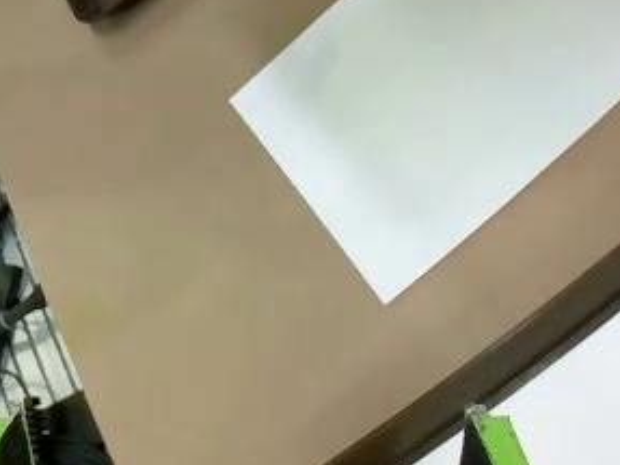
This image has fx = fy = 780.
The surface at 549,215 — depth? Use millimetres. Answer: The camera is 464 mm from the surface at 549,215.
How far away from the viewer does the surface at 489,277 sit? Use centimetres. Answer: It's roughly 46.9 cm from the lens.
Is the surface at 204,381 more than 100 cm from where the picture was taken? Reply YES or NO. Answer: NO
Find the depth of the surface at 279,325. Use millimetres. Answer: About 521 mm from the camera.
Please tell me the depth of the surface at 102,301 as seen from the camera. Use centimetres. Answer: 58.9 cm.
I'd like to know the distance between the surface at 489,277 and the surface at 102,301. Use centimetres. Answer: Close to 29.7 cm.
